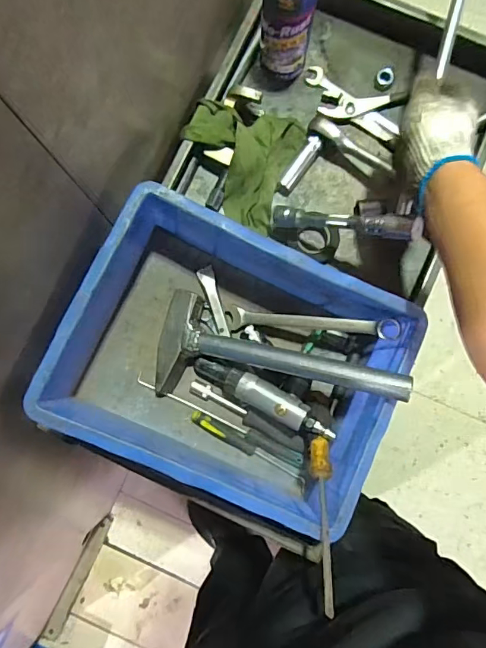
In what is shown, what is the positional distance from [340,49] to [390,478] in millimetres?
1057

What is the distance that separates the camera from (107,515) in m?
1.266

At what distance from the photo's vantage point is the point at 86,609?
1.254m

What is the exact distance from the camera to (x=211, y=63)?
62.3cm

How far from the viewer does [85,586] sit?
1.264 metres

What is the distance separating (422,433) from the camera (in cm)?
129.2

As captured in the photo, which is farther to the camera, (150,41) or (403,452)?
(403,452)

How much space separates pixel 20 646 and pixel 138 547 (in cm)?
33.2

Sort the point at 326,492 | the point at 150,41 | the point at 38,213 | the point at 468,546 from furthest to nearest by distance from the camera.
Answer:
1. the point at 468,546
2. the point at 326,492
3. the point at 150,41
4. the point at 38,213

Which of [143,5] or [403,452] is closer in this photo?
[143,5]

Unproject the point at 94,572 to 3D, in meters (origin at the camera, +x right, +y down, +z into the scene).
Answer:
(-0.398, 0.668, 1.267)

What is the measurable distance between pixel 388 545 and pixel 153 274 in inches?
16.43

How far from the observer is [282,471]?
58.4 centimetres

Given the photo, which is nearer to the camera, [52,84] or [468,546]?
[52,84]

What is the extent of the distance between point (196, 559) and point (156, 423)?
2.801 feet

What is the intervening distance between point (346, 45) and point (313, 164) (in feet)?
0.564

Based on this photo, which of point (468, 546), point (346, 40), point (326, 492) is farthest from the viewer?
point (468, 546)

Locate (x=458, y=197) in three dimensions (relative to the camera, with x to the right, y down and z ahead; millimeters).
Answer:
(180, -105, 393)

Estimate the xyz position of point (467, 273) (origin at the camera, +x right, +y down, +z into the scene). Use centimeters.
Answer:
(18.1, -4.1, 38.2)

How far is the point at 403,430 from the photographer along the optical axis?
1300 millimetres

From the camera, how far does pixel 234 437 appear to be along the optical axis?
57.8 centimetres

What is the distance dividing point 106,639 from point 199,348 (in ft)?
3.651

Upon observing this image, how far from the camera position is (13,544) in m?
0.646
